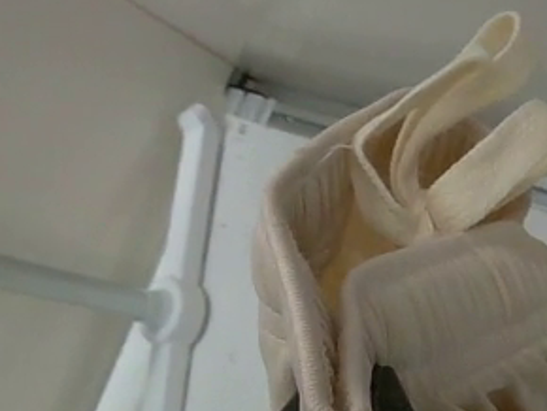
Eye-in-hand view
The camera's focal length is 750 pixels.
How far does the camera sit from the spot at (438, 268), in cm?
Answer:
15.6 centimeters
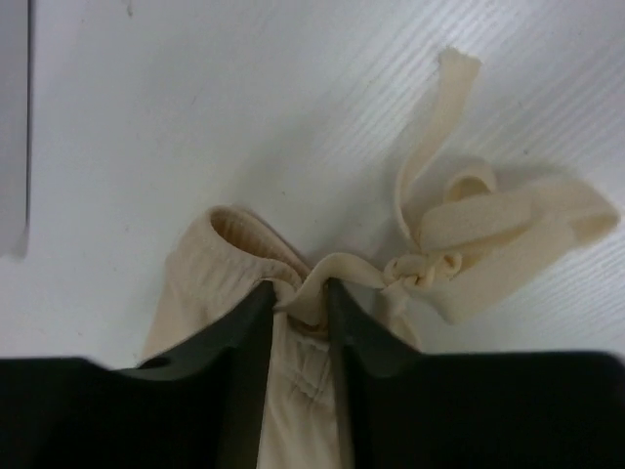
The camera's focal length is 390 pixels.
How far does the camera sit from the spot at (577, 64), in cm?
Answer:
11.3 centimeters
